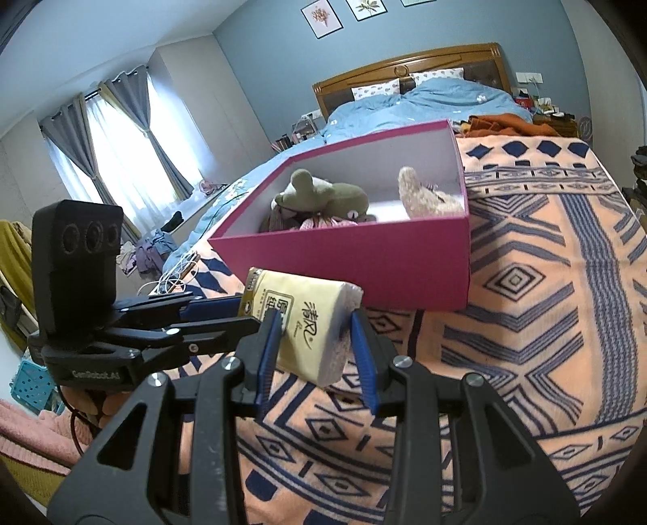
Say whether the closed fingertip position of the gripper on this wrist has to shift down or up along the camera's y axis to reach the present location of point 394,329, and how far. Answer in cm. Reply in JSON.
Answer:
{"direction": "down", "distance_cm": 3.3}

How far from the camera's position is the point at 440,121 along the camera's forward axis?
0.273 metres

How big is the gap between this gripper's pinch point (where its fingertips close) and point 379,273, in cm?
9.2

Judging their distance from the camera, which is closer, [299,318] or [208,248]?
[299,318]

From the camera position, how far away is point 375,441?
5.60 inches

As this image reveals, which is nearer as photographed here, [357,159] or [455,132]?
[357,159]

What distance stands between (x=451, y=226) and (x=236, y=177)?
8.915ft

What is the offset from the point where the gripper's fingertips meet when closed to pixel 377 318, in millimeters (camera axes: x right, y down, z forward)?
(60, 25, 102)

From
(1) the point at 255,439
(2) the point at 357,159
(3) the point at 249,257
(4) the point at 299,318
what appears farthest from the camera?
(2) the point at 357,159

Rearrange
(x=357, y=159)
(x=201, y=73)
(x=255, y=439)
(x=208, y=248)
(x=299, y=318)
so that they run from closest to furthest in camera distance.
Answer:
(x=299, y=318), (x=255, y=439), (x=357, y=159), (x=208, y=248), (x=201, y=73)

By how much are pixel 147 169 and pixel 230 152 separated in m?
0.930

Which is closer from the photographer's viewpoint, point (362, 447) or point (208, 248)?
point (362, 447)

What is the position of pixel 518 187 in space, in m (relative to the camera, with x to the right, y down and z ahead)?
(0.296, -0.097, 0.260)

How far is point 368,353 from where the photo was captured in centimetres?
8.5

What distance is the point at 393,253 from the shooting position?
0.179m

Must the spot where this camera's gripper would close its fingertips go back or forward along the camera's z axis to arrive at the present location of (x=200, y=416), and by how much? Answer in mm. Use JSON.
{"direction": "back", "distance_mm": 75}

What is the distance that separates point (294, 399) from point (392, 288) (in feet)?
0.439

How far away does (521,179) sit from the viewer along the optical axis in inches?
10.46

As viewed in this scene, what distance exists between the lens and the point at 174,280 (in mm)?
490

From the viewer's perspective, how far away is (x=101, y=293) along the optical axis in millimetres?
137

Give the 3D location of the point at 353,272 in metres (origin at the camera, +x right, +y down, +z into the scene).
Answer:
(0.035, 0.016, 0.215)

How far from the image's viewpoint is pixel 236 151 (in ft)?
8.245

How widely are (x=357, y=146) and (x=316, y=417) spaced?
363 mm

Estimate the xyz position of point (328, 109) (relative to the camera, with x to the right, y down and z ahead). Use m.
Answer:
(0.139, -1.388, 2.092)

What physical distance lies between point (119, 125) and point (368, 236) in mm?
2805

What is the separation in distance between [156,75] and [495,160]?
306.0 cm

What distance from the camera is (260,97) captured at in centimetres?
243.1
